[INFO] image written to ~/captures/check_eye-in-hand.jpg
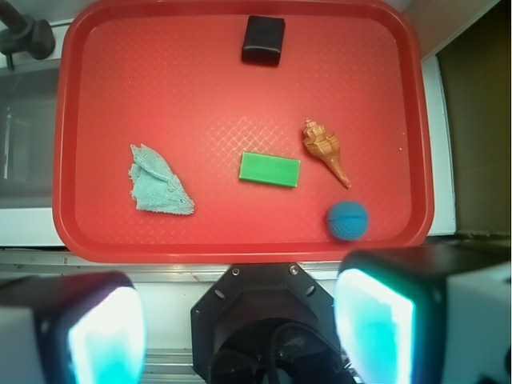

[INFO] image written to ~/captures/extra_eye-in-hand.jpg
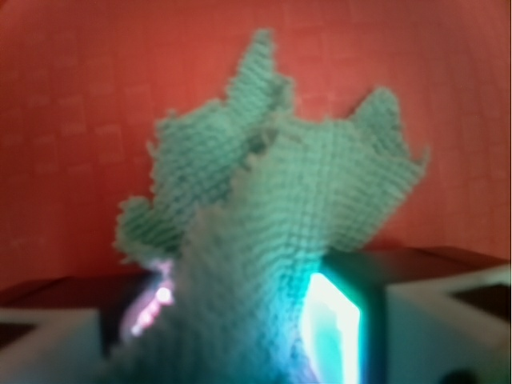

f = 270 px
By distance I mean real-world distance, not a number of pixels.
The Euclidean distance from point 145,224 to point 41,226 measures 0.03m.
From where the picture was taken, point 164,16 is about 0.06m away.
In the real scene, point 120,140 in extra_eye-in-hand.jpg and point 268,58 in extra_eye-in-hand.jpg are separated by 0.04m, point to point.
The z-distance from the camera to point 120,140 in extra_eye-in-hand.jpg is 0.06m.
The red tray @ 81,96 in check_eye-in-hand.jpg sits 0.29m from the camera.
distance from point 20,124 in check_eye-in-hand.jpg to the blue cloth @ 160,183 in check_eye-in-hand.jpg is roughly 0.20m
